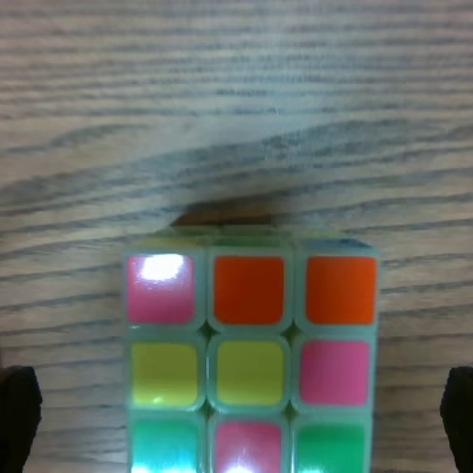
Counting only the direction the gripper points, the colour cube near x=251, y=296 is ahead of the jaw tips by 0.5 cm.
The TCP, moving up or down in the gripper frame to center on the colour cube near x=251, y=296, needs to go 2.2 cm up.
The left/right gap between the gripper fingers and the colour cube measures 0.4 cm right.
